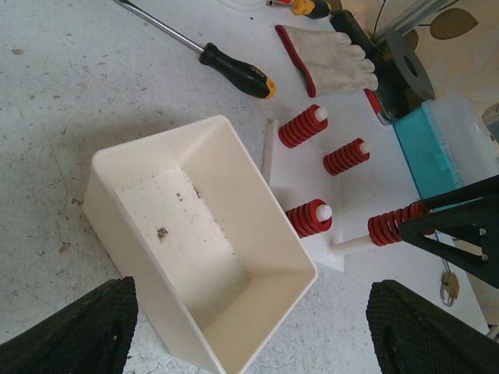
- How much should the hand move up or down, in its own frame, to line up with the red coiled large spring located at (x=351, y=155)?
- 5.1 cm down
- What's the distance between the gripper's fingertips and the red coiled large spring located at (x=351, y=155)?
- roughly 31.4 cm
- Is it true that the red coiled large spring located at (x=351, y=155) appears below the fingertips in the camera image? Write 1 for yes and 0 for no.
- 0
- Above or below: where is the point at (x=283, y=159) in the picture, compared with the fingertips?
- above
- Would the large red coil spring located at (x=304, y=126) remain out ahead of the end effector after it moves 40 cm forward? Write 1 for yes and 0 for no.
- 0
